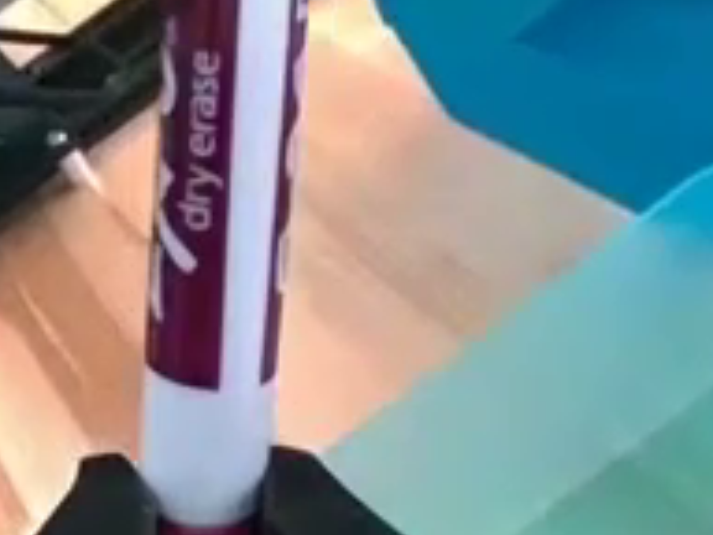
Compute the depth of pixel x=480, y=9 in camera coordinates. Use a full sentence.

The camera sees pixel x=480, y=9 at a depth of 19.6 inches.

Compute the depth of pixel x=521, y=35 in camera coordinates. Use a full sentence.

The camera sees pixel x=521, y=35 at a depth of 20.1 inches.

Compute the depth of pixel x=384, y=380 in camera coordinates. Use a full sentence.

The camera sees pixel x=384, y=380 at a depth of 16.1 inches.

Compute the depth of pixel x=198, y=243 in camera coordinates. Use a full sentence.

The camera sees pixel x=198, y=243 at a depth of 3.3 inches.

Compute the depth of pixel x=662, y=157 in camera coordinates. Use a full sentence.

The camera sees pixel x=662, y=157 at a depth of 16.0 inches.

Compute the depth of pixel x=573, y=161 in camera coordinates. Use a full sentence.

The camera sees pixel x=573, y=161 at a depth of 17.3 inches.

